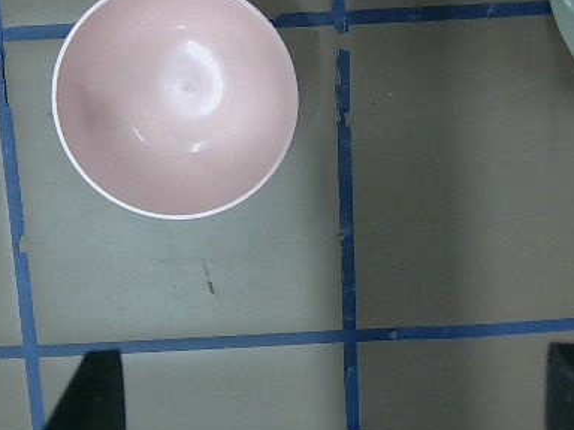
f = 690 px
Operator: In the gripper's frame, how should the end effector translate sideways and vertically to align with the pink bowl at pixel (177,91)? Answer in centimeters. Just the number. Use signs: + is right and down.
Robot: (-8.2, -4.1)
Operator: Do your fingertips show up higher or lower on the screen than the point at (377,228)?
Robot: lower
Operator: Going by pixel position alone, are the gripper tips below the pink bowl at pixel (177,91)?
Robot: yes
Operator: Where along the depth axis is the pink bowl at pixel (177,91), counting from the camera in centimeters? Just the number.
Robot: 48.0
